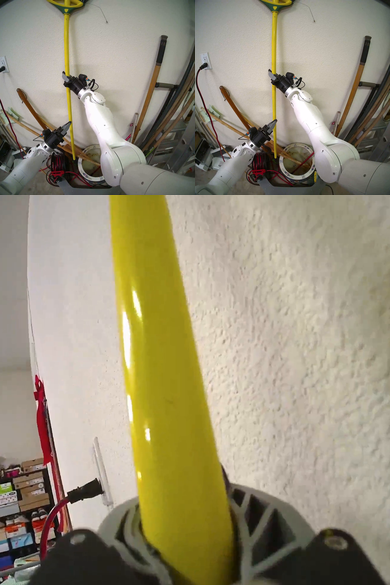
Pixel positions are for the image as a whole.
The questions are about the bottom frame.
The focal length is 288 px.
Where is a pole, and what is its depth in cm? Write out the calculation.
Position in the image: (155, 361)
Opposite edges: (124, 372), (197, 356)
Apparent span = sqrt((197 - 124)^2 + (372 - 356)^2) = 75 px
Physical span ≈ 2.2 cm
Distance = focal length * physical span / apparent span = 288 * 2.2 / 75 = 8.4 cm
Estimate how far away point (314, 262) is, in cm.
10.7
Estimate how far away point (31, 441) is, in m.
3.077
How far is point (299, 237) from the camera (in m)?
0.110
